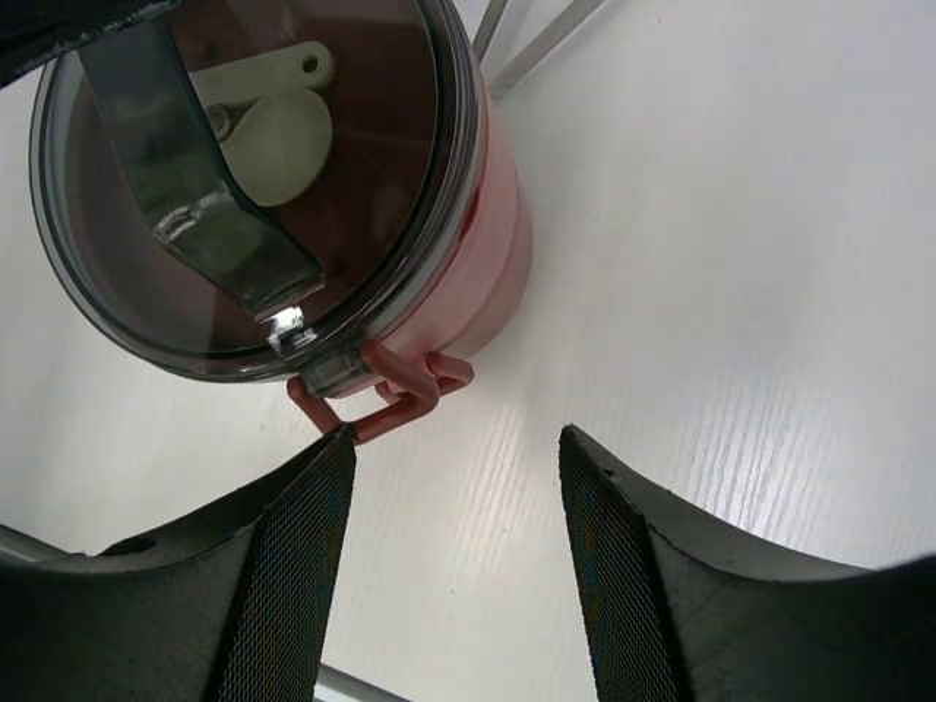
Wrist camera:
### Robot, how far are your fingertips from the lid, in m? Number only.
0.097

